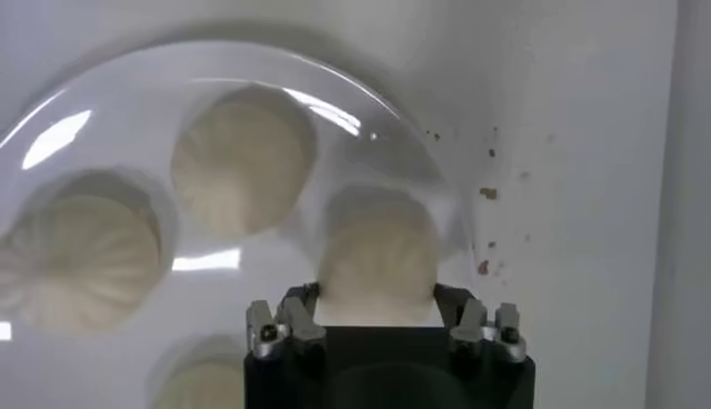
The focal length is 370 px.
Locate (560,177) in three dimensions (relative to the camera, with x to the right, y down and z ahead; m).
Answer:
(0.148, -0.023, 0.270)

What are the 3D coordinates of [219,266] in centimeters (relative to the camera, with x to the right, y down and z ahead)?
(-9.1, 3.7, 23.9)

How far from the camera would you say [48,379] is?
8.96 inches

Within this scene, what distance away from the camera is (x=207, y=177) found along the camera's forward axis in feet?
0.688

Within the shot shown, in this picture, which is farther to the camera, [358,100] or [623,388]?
[623,388]

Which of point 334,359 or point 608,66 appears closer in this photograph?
point 334,359

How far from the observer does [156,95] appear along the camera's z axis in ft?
0.696

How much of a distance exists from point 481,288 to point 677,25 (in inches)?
9.57

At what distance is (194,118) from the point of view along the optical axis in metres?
0.219

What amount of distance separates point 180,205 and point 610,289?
0.319 metres

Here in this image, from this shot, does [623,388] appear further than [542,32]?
Yes

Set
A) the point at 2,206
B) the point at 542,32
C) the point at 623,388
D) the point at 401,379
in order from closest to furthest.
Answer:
the point at 401,379 < the point at 2,206 < the point at 542,32 < the point at 623,388

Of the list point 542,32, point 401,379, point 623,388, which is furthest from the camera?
point 623,388

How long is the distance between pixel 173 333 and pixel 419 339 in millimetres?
170

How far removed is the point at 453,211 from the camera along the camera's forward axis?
24.8 cm

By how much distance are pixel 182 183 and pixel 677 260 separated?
0.369 meters

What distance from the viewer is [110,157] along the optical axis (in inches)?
8.45

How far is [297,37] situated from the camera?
0.234 meters

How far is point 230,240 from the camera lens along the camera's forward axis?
237 millimetres

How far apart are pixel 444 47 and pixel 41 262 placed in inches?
10.70

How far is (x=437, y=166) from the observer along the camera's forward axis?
9.47 inches

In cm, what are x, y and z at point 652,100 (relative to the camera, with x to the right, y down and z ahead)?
(22.1, -8.1, 27.5)

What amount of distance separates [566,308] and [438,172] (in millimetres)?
152
